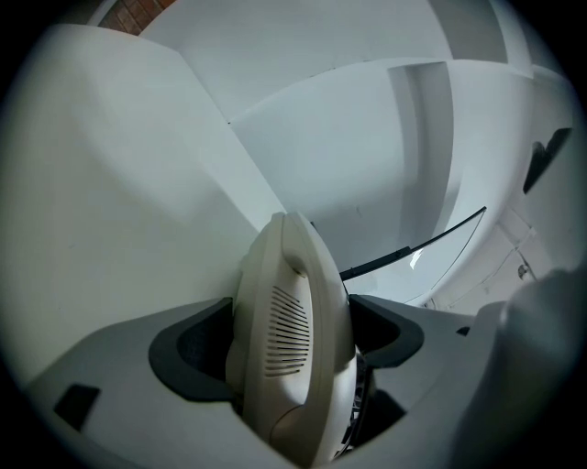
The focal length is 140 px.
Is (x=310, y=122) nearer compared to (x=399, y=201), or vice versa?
(x=310, y=122)

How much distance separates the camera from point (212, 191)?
16.6 cm

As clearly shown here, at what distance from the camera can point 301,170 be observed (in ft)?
1.699

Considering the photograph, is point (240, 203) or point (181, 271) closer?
point (181, 271)

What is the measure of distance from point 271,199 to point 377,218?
2.051ft

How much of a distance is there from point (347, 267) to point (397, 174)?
2.417 ft

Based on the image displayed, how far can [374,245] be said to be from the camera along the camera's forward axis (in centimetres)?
85.5

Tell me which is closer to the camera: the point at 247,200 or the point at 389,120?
the point at 247,200

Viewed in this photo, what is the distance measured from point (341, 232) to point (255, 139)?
24.31 inches

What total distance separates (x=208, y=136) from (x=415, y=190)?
888 millimetres

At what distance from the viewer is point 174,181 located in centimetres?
11.5

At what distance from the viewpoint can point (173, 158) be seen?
11.7cm

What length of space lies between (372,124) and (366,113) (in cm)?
4.9

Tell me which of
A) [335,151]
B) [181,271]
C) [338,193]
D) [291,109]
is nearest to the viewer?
[181,271]

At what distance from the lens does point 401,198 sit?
24.18 inches

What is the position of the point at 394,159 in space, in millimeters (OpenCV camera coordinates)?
(440, -317, 484)

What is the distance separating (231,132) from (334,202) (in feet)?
1.651

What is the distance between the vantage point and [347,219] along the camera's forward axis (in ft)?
2.288

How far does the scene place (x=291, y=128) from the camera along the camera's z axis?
1.325 ft

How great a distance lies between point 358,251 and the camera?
88.8 centimetres

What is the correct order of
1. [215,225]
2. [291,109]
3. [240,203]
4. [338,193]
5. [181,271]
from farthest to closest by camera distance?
[338,193] > [291,109] > [240,203] > [215,225] > [181,271]

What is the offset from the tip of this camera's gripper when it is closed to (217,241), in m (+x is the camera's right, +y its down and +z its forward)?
(-0.097, -0.043, 0.040)

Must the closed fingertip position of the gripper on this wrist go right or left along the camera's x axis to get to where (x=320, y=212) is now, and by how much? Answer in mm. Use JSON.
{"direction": "right", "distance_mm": 123}

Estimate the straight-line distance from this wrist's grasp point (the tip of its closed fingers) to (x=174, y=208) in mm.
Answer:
145

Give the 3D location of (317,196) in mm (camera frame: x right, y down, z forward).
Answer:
(108, -161, 604)

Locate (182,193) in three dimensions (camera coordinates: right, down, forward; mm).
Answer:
(-118, -41, 121)
